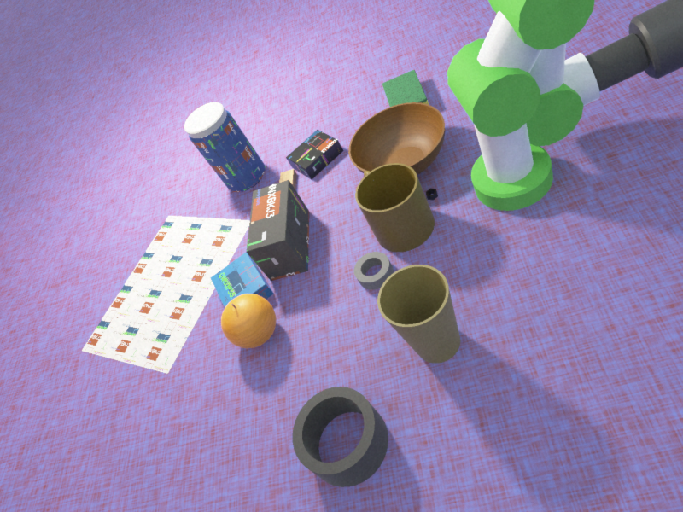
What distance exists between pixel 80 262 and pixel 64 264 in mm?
46

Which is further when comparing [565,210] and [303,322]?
[303,322]

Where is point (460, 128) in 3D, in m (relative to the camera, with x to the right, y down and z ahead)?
(0.196, -0.210, 0.916)

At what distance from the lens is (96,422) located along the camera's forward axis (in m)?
0.837

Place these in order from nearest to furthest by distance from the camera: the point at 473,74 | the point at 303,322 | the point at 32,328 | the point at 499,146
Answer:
the point at 473,74 < the point at 499,146 < the point at 303,322 < the point at 32,328

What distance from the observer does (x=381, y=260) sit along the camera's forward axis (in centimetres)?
78.7

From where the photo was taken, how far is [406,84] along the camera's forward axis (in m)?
0.992

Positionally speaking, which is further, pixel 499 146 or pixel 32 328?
pixel 32 328

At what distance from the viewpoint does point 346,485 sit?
62.9 cm

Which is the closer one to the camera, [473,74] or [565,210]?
[473,74]

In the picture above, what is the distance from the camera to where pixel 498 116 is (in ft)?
2.152

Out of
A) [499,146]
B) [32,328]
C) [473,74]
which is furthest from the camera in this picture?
[32,328]

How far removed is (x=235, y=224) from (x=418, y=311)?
1.419 feet

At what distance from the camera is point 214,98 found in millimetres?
1301

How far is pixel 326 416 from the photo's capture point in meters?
0.678

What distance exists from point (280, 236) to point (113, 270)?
0.422 metres

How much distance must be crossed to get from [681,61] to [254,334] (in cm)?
63.7

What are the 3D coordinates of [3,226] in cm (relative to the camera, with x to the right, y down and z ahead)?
(-80.4, -7.0, 132.3)

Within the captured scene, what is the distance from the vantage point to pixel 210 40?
1506 mm

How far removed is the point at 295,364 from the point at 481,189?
0.354m

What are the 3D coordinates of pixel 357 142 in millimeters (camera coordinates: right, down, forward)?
(26, -188, 923)

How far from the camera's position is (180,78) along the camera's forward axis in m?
1.434

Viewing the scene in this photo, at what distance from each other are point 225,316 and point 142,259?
0.348 metres
